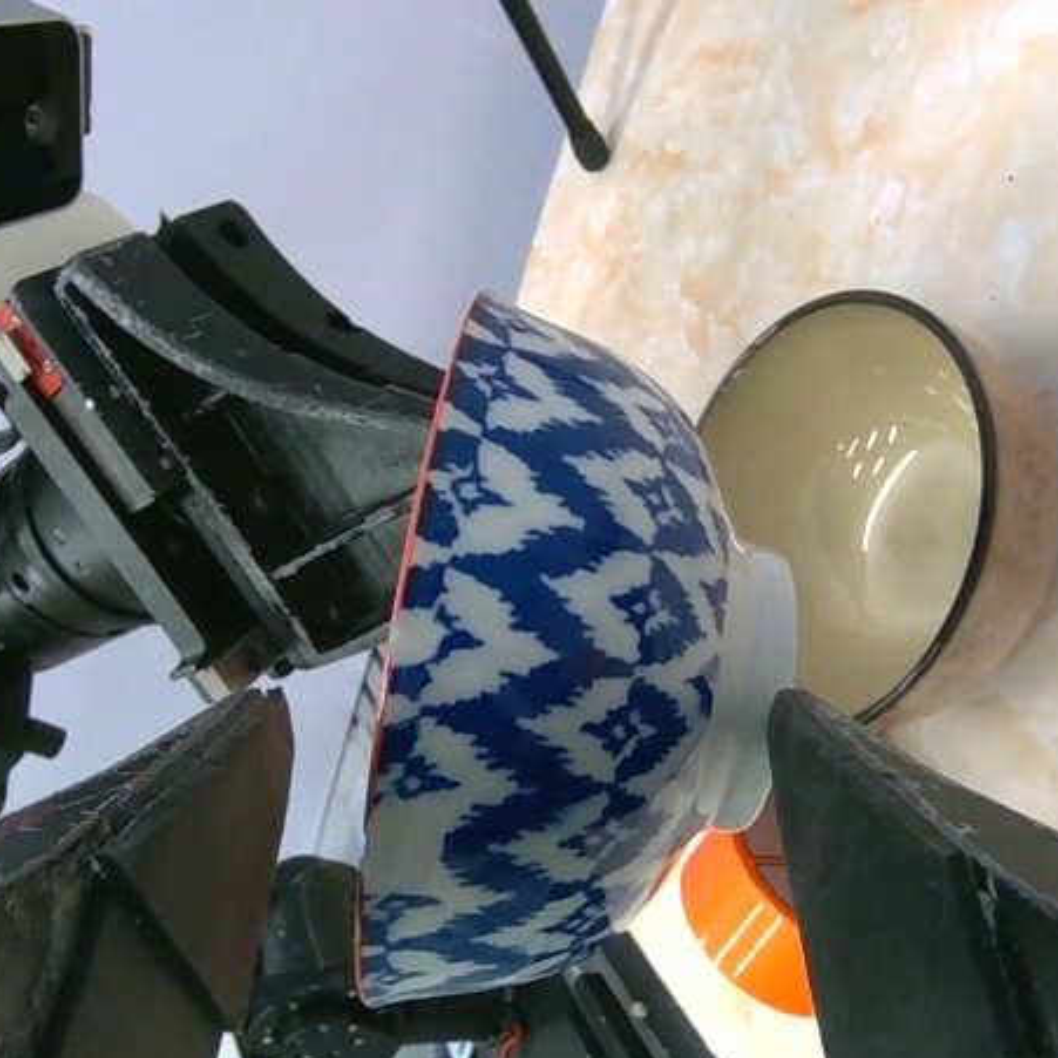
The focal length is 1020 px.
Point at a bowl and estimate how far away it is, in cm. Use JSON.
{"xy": [594, 646], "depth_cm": 12.3}
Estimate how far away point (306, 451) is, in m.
0.217
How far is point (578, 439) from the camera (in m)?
0.129
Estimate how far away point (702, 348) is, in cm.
46.4
